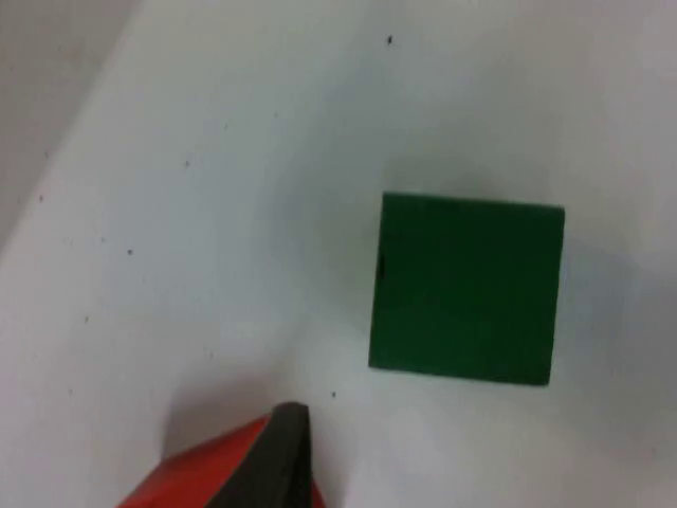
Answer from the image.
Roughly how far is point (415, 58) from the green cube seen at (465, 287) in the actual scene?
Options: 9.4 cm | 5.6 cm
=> 9.4 cm
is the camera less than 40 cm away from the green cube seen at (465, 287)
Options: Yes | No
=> Yes
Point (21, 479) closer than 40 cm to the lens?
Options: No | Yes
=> Yes
